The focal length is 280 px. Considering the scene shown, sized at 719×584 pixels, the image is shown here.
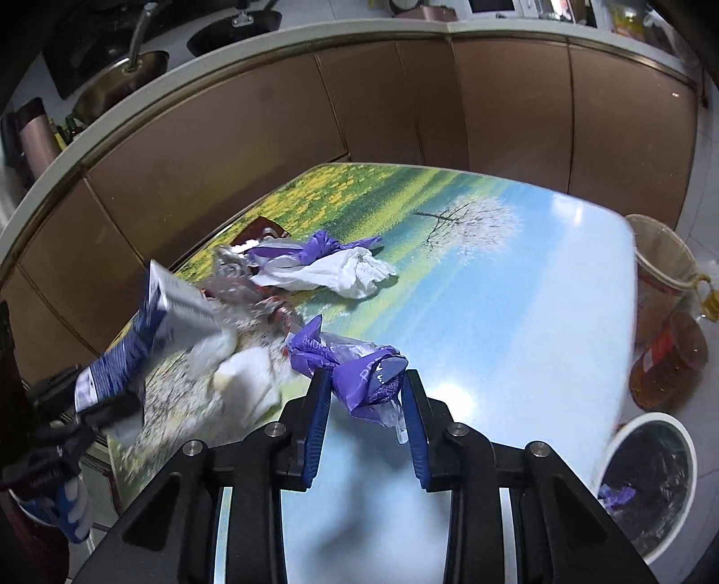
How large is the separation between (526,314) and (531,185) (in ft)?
0.730

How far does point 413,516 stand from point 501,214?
0.962ft

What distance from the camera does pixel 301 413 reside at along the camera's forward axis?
87mm

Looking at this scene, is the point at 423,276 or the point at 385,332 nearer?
the point at 385,332

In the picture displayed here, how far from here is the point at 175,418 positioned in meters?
0.204

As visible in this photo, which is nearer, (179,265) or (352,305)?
(352,305)

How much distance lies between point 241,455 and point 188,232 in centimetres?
58.8

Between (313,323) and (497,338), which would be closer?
(313,323)

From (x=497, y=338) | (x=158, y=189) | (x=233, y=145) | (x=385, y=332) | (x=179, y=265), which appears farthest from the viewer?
(x=179, y=265)

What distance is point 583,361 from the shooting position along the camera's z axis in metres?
0.146

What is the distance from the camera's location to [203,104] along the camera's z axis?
0.374 m

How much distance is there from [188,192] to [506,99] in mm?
1023

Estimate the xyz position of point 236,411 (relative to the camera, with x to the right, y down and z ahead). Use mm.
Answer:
(-104, 84, 194)

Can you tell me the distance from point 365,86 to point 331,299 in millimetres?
677

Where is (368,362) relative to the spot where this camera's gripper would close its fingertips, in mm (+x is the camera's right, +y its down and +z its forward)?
(0, -13, -13)

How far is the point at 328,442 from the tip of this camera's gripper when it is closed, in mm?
68

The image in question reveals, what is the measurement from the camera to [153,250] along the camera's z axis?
0.451 metres

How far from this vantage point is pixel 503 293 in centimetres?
20.4

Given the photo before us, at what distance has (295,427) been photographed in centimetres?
8.0

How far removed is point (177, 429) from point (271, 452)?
0.208 m

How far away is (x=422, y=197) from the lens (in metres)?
0.332

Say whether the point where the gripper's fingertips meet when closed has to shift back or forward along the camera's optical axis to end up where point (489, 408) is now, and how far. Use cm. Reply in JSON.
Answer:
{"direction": "forward", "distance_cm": 2.2}

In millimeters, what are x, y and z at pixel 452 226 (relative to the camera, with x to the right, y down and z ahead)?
(92, -85, 276)

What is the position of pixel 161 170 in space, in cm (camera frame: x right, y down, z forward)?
(-40.6, -26.8, 38.9)

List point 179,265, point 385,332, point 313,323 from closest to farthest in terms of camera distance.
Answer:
point 313,323
point 385,332
point 179,265

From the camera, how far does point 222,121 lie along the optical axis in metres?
0.423

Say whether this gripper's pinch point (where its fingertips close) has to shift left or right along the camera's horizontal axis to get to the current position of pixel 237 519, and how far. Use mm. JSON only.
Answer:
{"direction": "left", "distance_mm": 29}
